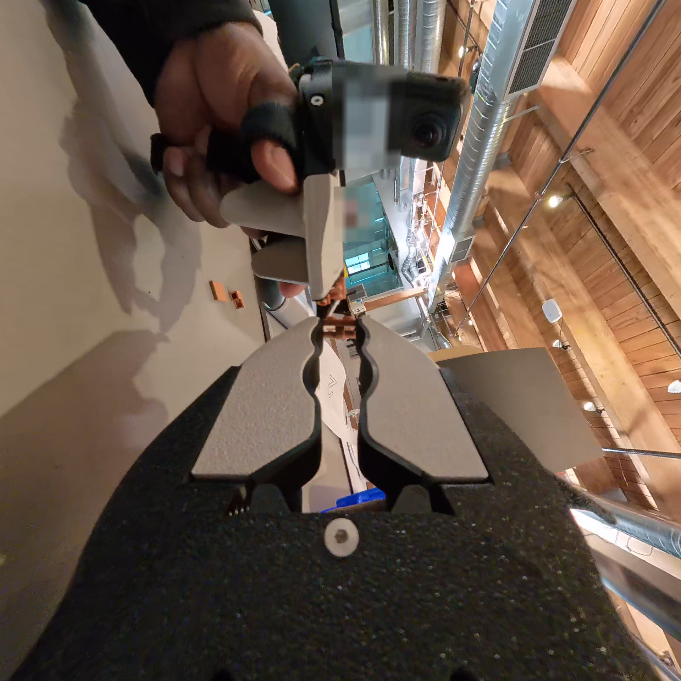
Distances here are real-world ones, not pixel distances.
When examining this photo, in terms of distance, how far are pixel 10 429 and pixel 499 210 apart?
4.642m

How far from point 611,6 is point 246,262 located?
3831mm

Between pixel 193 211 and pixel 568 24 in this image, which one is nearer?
pixel 193 211

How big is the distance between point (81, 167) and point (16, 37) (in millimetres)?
53

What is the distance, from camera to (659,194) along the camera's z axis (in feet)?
7.172

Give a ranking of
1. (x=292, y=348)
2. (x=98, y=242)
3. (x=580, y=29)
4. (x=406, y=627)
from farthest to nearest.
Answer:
1. (x=580, y=29)
2. (x=98, y=242)
3. (x=292, y=348)
4. (x=406, y=627)

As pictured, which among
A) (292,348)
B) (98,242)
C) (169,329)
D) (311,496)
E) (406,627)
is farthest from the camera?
(311,496)

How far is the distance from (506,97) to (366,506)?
11.138 ft

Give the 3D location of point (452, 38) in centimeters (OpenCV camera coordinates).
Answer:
(155.3, -417.4, 395.3)

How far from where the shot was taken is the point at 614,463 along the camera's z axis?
3.569 meters

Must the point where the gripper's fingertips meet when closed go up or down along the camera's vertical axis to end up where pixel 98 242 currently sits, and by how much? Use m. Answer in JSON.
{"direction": "up", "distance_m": 0.036}

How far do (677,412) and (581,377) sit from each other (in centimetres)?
112.9

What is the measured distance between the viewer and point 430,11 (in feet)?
11.796

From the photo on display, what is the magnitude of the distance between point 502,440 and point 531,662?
0.135ft

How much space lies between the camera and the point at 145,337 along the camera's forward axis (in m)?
0.147

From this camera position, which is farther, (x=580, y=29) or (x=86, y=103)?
(x=580, y=29)

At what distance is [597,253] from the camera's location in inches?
118.04

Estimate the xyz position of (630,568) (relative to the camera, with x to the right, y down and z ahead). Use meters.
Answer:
(2.841, 2.229, 2.799)

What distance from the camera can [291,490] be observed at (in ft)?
0.241

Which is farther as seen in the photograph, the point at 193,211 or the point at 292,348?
the point at 193,211

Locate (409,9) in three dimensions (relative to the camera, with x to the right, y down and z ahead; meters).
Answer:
(0.928, -4.480, 3.862)

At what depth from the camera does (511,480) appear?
0.206ft

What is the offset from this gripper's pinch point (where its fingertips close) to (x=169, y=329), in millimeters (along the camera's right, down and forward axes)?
(-98, 3, 20)

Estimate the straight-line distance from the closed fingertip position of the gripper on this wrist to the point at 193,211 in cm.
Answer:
12.6

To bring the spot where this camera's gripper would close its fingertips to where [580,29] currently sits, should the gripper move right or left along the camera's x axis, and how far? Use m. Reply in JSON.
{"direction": "right", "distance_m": 2.088}

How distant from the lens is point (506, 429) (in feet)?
0.244

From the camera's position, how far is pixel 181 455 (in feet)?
0.219
